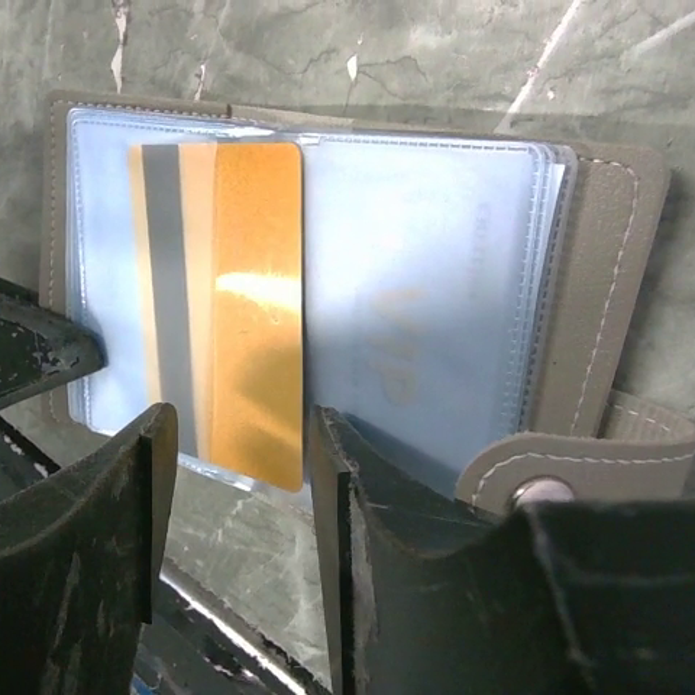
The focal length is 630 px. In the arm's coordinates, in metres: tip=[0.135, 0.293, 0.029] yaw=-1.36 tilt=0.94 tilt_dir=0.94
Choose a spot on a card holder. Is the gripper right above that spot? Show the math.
Card holder: at (595, 435)
Going straight down, the gripper lands at: (276, 411)
Error right in the picture ≈ 0.072 m
Error up in the picture ≈ 0.010 m (measured parallel to the ground, though from here the point appears below the landing spot)
Picture right, in the arm's axes = (cos(yaw), sin(yaw)) = (cos(-1.36), sin(-1.36)) = (0.209, -0.978)
Picture up, in the arm's axes = (-sin(yaw), cos(yaw)) = (0.978, 0.209)
Move = error right * picture right + error up * picture up = 0.072 * (0.209, -0.978) + 0.010 * (0.978, 0.209) = (0.025, -0.068) m
New position = tip + move = (0.135, 0.293) + (0.025, -0.068) = (0.160, 0.225) m
Distance to move = sqrt(0.025^2 + (-0.068)^2) = 0.072 m
Lined up (within 0.02 m)? 0.072 >= 0.02, so no
